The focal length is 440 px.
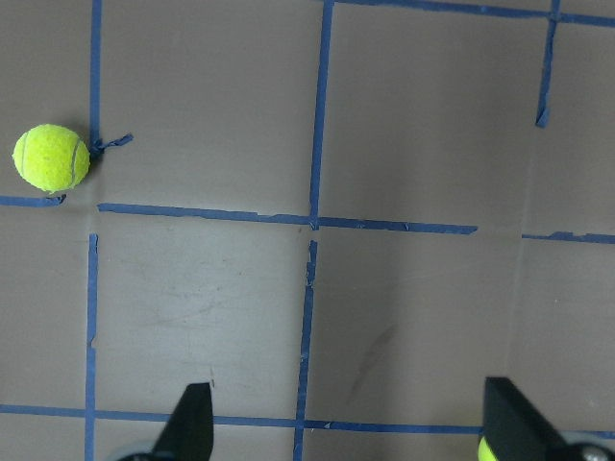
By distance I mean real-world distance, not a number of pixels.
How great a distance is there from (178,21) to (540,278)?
488 millimetres

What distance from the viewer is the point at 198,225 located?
1.601 ft

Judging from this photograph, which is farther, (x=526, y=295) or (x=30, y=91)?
(x=526, y=295)

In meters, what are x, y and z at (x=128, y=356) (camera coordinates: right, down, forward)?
(-0.207, 0.144, 0.502)

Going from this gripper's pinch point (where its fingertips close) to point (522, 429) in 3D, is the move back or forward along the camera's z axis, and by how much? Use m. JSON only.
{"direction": "back", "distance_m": 0.042}

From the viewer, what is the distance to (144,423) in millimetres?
511

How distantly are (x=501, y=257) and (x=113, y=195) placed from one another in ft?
1.43

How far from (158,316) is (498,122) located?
1.425 feet

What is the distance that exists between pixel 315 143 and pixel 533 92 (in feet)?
0.81

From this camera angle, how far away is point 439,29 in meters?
0.47

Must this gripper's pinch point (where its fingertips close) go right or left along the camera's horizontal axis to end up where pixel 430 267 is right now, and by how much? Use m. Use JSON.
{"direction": "right", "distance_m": 0.122}

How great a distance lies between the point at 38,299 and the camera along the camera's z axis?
0.49 metres

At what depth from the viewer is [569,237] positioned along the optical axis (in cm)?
50.6

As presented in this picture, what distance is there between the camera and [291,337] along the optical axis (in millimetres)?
506

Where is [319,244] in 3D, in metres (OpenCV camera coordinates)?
(0.009, 0.016, 0.496)

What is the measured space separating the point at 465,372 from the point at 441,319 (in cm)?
7.1

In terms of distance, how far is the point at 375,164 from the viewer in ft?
1.60

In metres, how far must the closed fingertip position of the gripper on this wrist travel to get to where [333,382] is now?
0.37

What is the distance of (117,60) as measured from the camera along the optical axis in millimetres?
465

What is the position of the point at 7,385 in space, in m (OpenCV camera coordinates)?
(-0.345, 0.177, 0.500)

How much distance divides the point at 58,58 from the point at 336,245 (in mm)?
355

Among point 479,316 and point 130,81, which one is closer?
point 130,81

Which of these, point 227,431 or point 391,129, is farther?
point 227,431

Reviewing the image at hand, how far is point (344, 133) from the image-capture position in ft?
1.58

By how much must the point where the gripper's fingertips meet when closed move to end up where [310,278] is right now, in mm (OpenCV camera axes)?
(-13, -4, 339)
